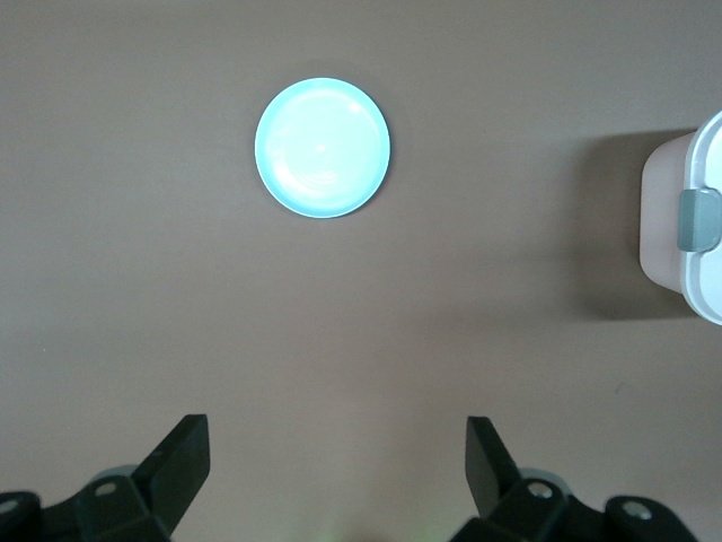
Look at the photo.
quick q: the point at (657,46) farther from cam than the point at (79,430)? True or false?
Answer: False
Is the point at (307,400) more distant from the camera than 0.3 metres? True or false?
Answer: True
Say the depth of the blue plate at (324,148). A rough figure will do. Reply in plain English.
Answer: Estimated at 0.60 metres.
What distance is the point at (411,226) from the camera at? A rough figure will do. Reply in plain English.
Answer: 0.62 metres from the camera.
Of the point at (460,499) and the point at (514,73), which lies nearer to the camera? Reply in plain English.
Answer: It's the point at (514,73).
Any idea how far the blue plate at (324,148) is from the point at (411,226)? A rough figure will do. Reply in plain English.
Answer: Somewhere around 0.16 metres.
